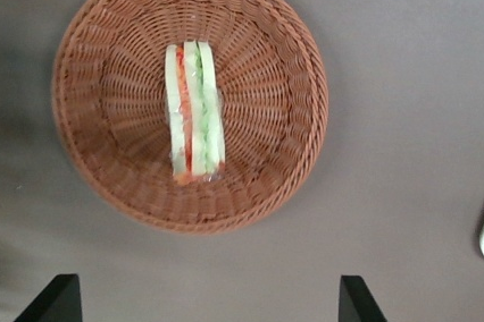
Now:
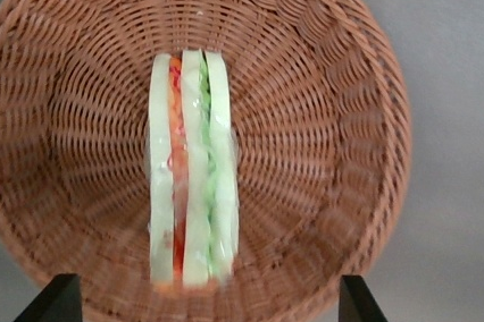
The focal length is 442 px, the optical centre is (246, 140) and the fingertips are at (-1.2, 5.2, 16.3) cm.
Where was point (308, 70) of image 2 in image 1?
[265, 49]
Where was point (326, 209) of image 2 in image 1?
[284, 139]
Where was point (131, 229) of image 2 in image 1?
[158, 161]
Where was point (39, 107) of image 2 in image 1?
[94, 84]
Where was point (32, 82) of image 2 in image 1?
[90, 68]
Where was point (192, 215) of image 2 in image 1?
[195, 137]
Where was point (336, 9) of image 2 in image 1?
[274, 11]
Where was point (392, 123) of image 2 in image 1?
[314, 78]
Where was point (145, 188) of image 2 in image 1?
[166, 133]
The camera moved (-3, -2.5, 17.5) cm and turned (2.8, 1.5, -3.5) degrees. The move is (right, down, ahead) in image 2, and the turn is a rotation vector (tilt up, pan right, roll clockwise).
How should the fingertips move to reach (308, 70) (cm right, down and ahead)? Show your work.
Same point in image 1: (265, 49)
Lens distortion: small
With the camera's turn undone = (265, 49) rotated by (-2.8, -1.5, 3.5) degrees = (258, 72)
Parallax in x = 258 - 308 = -50 px
Pixels from centre = 258 - 246 = 12 px
Depth = (focal length × move right - pixels from centre × move ahead) / parallax = (442 × (-3) - 12 × 17.5) / (-50) = (-1326 - 210) / (-50) = -1536 / (-50) = 30.7 cm
Right of the camera = (x - centre x) × depth / focal length = (308 - 246) × 30.7 / 442 = 4.3 cm
Down from the camera = (y - centre y) × depth / focal length = (70 - 140) × 30.7 / 442 = -4.9 cm
Offset = (right, down, depth) - fingertips = (4.3, -4.9, 30.7) - (-1.2, 5.2, 16.3) = (5.5, -10.1, 14.4) cm
Between the fingers? no
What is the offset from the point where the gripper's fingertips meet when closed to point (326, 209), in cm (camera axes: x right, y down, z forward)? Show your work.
Same point in image 1: (284, 139)
Lens distortion: small
With the camera's turn undone = (284, 139) rotated by (-2.8, -1.5, 3.5) degrees = (272, 163)
Parallax in x = 272 - 326 = -54 px
Pixels from centre = 272 - 246 = 26 px
Depth = (focal length × move right - pixels from centre × move ahead) / parallax = (442 × (-3) - 26 × 17.5) / (-54) = (-1326 - 455) / (-54) = -1781 / (-54) = 33.0 cm
Right of the camera = (x - centre x) × depth / focal length = (326 - 246) × 33.0 / 442 = 6.0 cm
Down from the camera = (y - centre y) × depth / focal length = (209 - 140) × 33.0 / 442 = 5.2 cm
Offset = (right, down, depth) - fingertips = (6.0, 5.2, 33.0) - (-1.2, 5.2, 16.3) = (7.2, 0.0, 16.7) cm
Between the fingers? no
